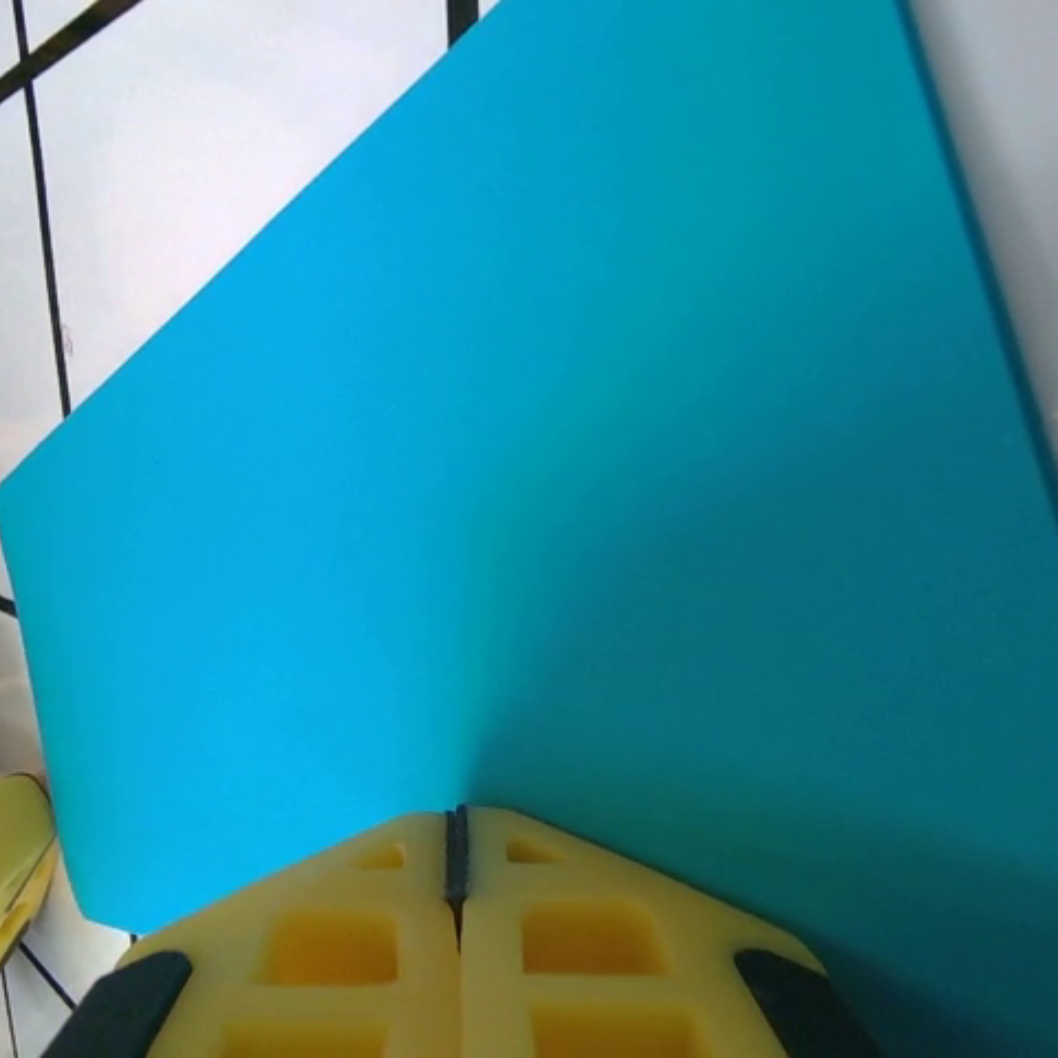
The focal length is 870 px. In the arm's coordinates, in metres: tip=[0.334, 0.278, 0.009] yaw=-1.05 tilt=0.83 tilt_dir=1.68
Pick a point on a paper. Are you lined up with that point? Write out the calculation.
Paper: at (576, 486)
Spot straight below the gripper: (470, 854)
Offset right in the picture ~ 0.015 m
Offset up in the picture ~ 0.041 m
Picture right, in the arm's axes = (cos(yaw), sin(yaw)) = (cos(-1.05), sin(-1.05)) = (0.498, -0.867)
Picture up, in the arm's axes = (-sin(yaw), cos(yaw)) = (0.867, 0.498)
Move = offset right * picture right + offset up * picture up = 0.015 * (0.498, -0.867) + 0.041 * (0.867, 0.498) = (0.043, 0.007) m
New position = tip + move = (0.334, 0.278) + (0.043, 0.007) = (0.377, 0.285) m
Length of the move = sqrt(0.043**2 + 0.007**2) = 0.044 m
Lined up (within 0.02 m)? 0.044 >= 0.02, so no
